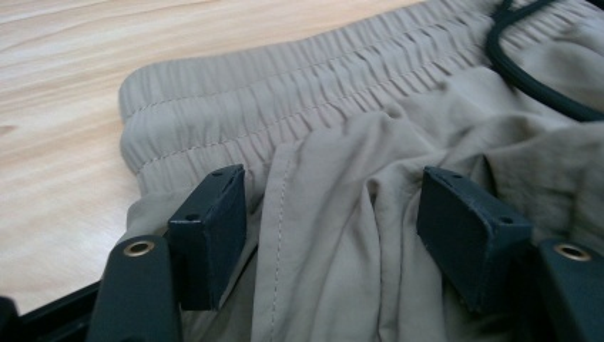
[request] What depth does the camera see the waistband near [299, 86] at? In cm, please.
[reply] 13.0 cm
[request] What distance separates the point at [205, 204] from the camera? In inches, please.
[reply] 2.9 in
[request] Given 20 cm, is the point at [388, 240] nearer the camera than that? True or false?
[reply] true
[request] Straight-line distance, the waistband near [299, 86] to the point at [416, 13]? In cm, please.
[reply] 8.8 cm
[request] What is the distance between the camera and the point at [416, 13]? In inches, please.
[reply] 6.6 in
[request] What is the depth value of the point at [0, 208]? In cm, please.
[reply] 10.8 cm
